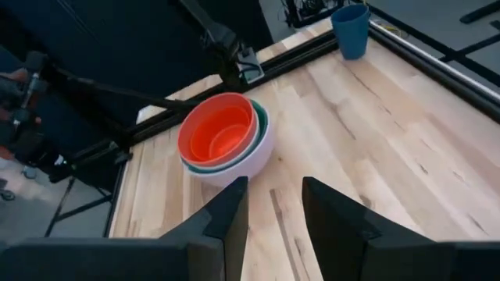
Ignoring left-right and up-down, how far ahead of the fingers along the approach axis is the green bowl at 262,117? 34.4 centimetres
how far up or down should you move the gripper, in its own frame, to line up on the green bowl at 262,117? down 6.2 centimetres
